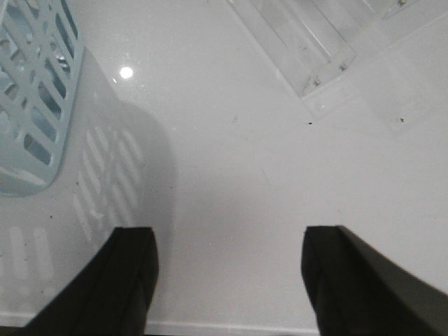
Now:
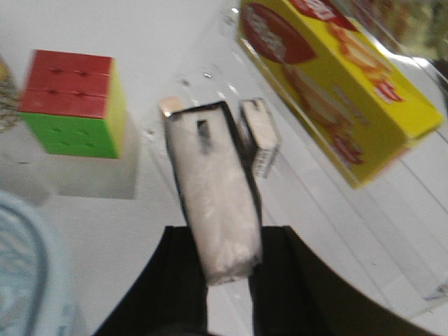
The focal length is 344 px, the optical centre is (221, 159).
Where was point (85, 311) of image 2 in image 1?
[109, 55]
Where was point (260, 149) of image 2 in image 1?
out of view
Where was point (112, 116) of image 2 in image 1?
out of view
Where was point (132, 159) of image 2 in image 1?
out of view
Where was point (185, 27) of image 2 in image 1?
out of view
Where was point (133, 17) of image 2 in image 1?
out of view
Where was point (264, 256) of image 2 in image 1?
on the gripper
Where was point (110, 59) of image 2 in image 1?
out of view
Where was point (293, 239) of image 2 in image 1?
on the gripper
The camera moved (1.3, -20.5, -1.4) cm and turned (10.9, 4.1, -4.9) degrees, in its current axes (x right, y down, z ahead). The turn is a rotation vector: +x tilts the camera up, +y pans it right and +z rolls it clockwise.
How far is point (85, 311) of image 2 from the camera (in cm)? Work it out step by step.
In image 1: (109, 55)
Lens distortion: small
Without the rotation = (109, 55) rotated by (-10.9, -4.1, 4.9) degrees = (93, 112)
Parallax in y = 112 - 311 = -199 px
Pixels from centre = 112 - 159 = -47 px
Depth = (focal length * move down - pixels from centre * move ahead) / parallax = (344 * (-20.5) - (-47) * (-1.4)) / (-199) = (-7052 - 65.8) / (-199) = -7117.8 / (-199) = 35.8 cm
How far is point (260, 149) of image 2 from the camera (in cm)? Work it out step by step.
In image 1: out of view, so can't triangulate
Estimated depth ~ 31.5 cm
